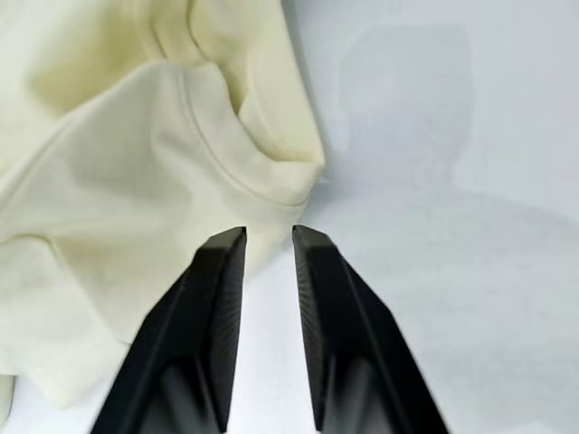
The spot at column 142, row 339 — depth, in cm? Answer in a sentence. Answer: The spot at column 142, row 339 is at a depth of 6.1 cm.
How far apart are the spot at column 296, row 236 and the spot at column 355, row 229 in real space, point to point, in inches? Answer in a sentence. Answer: Measured in 3D, the distance from the spot at column 296, row 236 to the spot at column 355, row 229 is 1.7 in.
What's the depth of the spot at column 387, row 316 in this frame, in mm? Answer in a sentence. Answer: From the lens, the spot at column 387, row 316 is about 63 mm away.
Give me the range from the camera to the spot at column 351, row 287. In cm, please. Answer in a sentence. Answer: The camera is separated from the spot at column 351, row 287 by 6.5 cm.
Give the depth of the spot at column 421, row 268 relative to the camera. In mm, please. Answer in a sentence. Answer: The camera sees the spot at column 421, row 268 at a depth of 114 mm.
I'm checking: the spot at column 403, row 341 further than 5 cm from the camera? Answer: Yes
